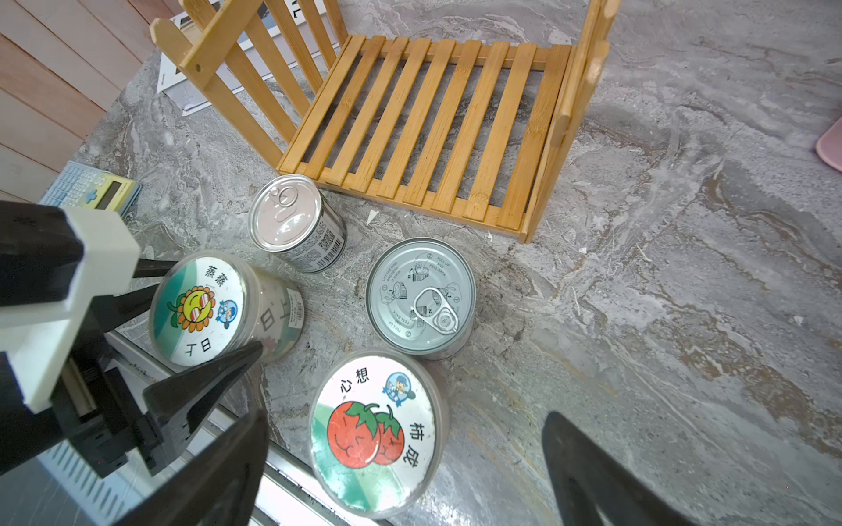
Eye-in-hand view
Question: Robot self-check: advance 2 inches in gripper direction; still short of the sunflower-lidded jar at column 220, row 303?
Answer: yes

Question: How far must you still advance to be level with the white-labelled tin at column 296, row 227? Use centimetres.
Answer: Around 18.8 centimetres forward.

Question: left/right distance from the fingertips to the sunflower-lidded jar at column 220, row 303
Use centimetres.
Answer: 13.7 centimetres left, roughly.

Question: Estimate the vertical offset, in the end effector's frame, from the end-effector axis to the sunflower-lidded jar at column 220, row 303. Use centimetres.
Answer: It's 3.7 centimetres down in the gripper's frame.

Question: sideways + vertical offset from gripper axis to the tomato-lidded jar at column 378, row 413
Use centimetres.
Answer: Move 1.6 centimetres left and 6.6 centimetres down.

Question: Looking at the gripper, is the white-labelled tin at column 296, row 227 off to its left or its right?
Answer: Left!

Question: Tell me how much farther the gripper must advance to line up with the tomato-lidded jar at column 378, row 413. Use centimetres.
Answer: 5.5 centimetres from the fingertips.

